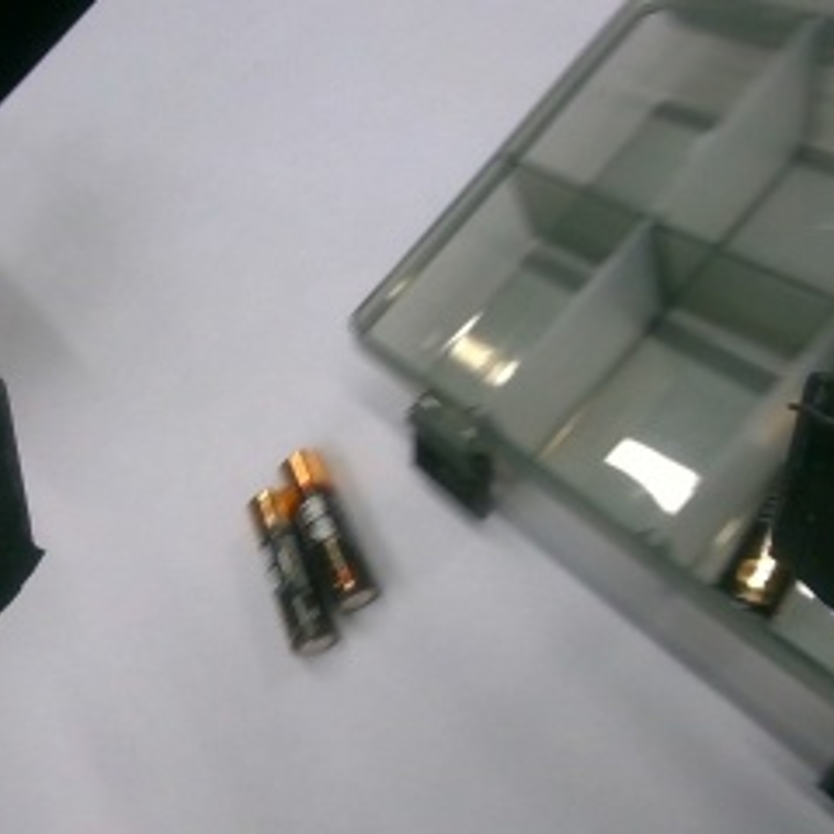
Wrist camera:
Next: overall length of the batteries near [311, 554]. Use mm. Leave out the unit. 54
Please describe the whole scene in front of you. A pale, plain surface fills most of the view, with a pair of black and copper-coloured batteries lying side by side on it. To the right is a transparent plastic case split into compartments, with a dark latch on its edge. Dark parts that are probably my gripper show at the left and right edges, and the image is a little blurry.
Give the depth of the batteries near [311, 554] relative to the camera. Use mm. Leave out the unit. 216
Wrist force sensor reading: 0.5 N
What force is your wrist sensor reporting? 0.5 N
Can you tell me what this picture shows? It shows a white surface with some small cylindrical batteries lying on it beside a clear, divided plastic case.
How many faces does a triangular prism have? Five faces
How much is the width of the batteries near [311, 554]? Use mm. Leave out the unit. 26
